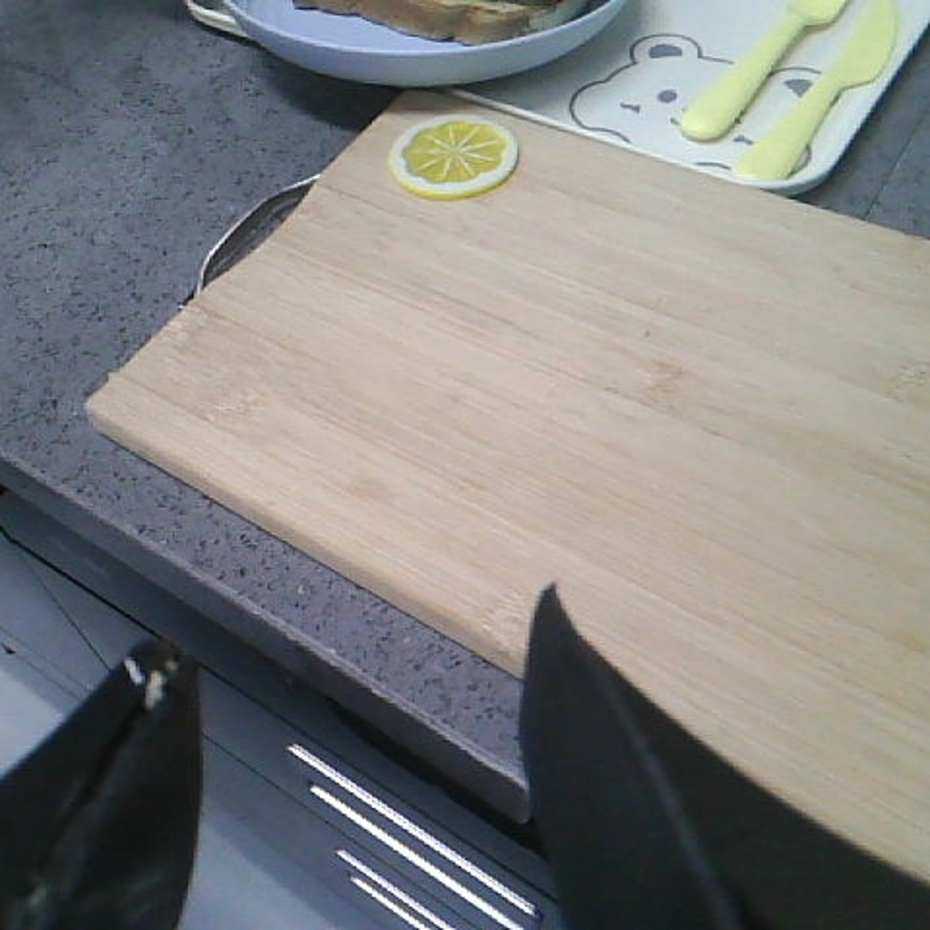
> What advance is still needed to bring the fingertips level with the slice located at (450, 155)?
14.1 inches
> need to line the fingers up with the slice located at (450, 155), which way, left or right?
right
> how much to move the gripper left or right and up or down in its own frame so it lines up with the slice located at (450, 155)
right by 1.9 inches, up by 1.6 inches
